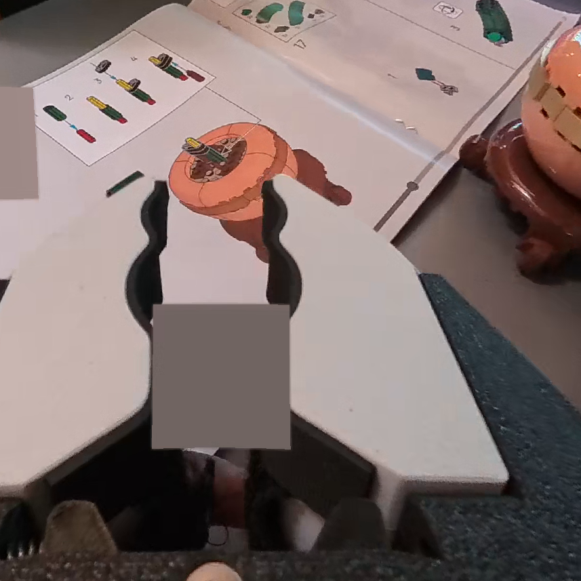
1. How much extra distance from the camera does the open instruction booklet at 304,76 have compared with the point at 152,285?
It's 17.0 centimeters deeper.
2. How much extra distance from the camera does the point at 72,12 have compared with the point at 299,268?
It's 17.5 centimeters deeper.
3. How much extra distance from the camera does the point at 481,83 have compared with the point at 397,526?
It's 23.4 centimeters deeper.
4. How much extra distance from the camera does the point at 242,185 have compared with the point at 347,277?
It's 13.0 centimeters deeper.
